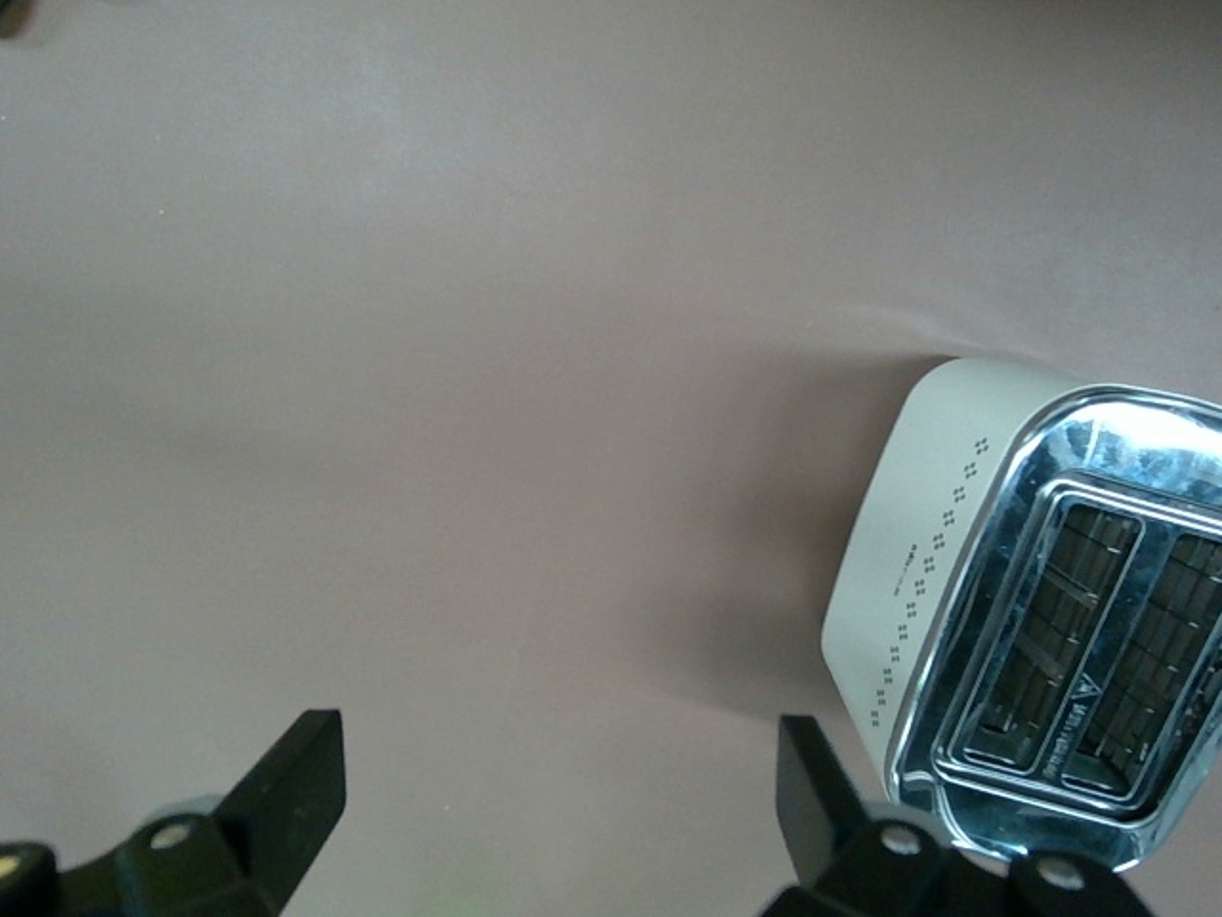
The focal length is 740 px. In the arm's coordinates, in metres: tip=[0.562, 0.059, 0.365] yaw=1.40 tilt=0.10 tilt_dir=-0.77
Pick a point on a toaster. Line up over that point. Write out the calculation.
Toaster: pixel (1041, 593)
Spot straight below the gripper: (624, 444)
Offset right in the picture ≈ 0.216 m
Offset up in the picture ≈ -0.050 m
Picture right, in the arm's axes = (cos(yaw), sin(yaw)) = (cos(1.40), sin(1.40)) = (0.170, 0.985)
Picture up, in the arm's axes = (-sin(yaw), cos(yaw)) = (-0.985, 0.170)
Move = offset right × picture right + offset up × picture up = 0.216 × (0.170, 0.985) + (-0.050) × (-0.985, 0.170) = (0.086, 0.204) m
Goal = tip + move = (0.562, 0.059) + (0.086, 0.204) = (0.648, 0.263) m
Length of the move = √(0.086² + 0.204²) = 0.221 m
Already lined up (within 0.02 m)? 0.221 ≥ 0.02, so no
